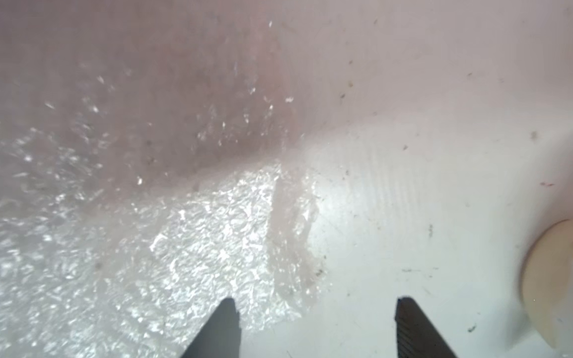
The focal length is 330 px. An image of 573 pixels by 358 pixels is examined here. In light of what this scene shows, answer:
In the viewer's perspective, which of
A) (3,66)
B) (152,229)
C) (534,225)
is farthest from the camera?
(534,225)

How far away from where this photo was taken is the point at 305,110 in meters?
0.14

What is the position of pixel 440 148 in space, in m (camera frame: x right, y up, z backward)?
(0.082, 0.015, -0.170)

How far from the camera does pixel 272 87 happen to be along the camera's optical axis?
13.9cm

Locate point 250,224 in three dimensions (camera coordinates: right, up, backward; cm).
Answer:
(-1.5, -1.8, -15.6)

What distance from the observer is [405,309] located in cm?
9.2

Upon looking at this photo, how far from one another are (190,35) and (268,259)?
99 millimetres

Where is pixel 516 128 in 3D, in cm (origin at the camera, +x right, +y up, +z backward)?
(13.2, 2.7, -17.9)

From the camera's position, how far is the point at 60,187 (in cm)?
13.2

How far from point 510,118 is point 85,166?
0.21 m

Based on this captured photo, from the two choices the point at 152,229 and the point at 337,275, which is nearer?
the point at 152,229

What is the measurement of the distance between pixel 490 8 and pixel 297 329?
0.18m

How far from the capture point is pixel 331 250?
0.17 meters

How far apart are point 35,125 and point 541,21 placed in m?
0.24

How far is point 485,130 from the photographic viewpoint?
6.84 inches

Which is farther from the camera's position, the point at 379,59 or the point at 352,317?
the point at 352,317

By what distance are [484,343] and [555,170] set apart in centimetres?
11.6

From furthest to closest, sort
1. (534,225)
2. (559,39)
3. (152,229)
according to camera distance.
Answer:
1. (534,225)
2. (559,39)
3. (152,229)

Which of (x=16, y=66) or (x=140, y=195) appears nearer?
(x=16, y=66)

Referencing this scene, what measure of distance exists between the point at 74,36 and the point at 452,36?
0.16 m

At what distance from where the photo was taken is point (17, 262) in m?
0.14

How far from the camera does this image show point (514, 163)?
7.34 inches

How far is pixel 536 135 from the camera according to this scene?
0.605 ft
